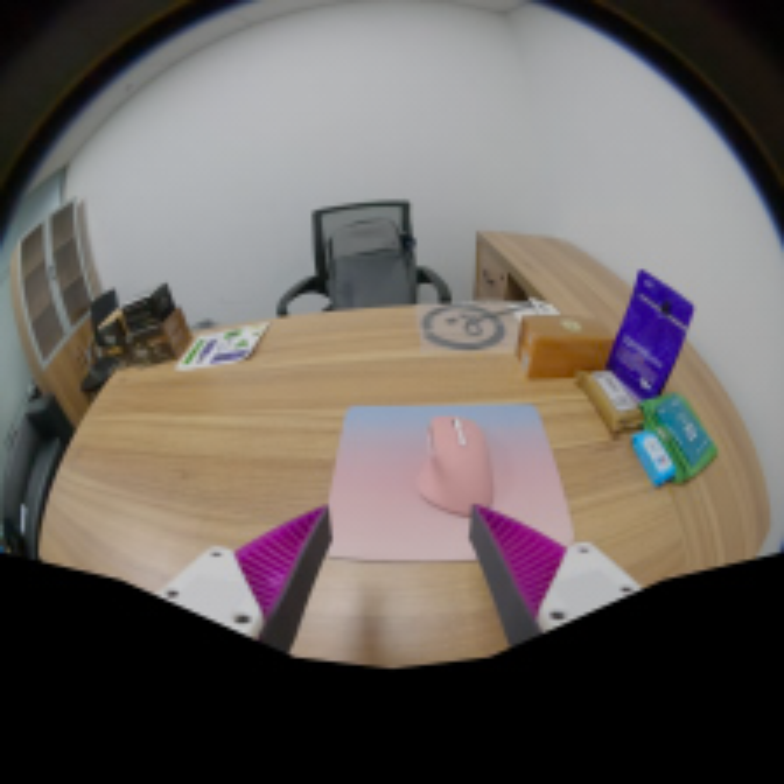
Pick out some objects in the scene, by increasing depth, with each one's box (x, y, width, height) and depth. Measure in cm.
1. pink computer mouse: [416, 416, 78, 102]; 28.6 cm
2. pink blue mouse pad: [329, 402, 245, 158]; 30.3 cm
3. brown snack packet: [578, 371, 66, 63]; 34.9 cm
4. brown cardboard box: [518, 315, 98, 63]; 39.9 cm
5. brown cardboard box: [126, 308, 66, 56]; 53.1 cm
6. black office chair: [276, 200, 176, 115]; 109.2 cm

